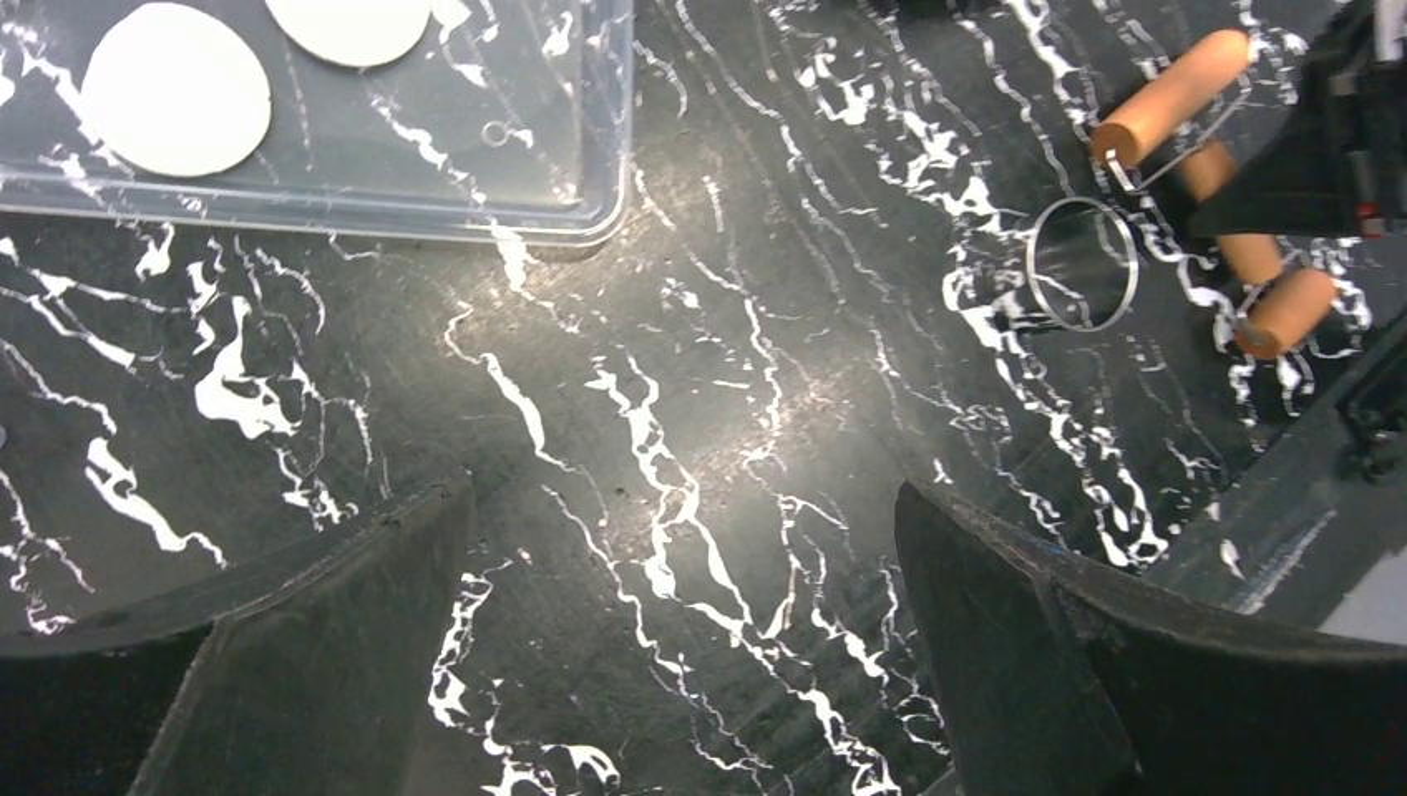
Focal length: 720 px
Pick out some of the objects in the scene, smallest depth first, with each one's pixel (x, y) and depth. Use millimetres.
white round disc: [175, 92], 275 mm
clear plastic tray: [515, 116], 318 mm
orange wooden roller: [1147, 120], 387 mm
orange wooden roller: [1291, 310], 425 mm

